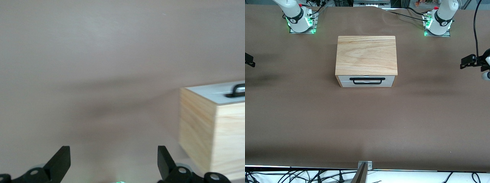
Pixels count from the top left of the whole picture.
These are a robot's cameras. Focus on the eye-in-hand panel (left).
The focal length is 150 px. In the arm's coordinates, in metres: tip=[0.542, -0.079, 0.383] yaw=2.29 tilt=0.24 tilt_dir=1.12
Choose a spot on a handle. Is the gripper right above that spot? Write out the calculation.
Handle: pixel (238, 90)
Going straight down, the gripper lands at: (110, 78)
Error right in the image ≈ 0.364 m
Error up in the image ≈ -0.018 m
Image right, in the arm's axes = (cos(yaw), sin(yaw)) = (cos(2.29), sin(2.29)) = (-0.659, 0.752)
Image up, in the arm's axes = (-sin(yaw), cos(yaw)) = (-0.752, -0.659)
Move = error right × image right + error up × image up = 0.364 × (-0.659, 0.752) + (-0.018) × (-0.752, -0.659) = (-0.226, 0.286) m
Target = tip + move = (0.542, -0.079) + (-0.226, 0.286) = (0.316, 0.207) m
Distance to move = √((-0.226)² + 0.286²) = 0.365 m
Lined up (within 0.02 m)? 0.365 ≥ 0.02, so no
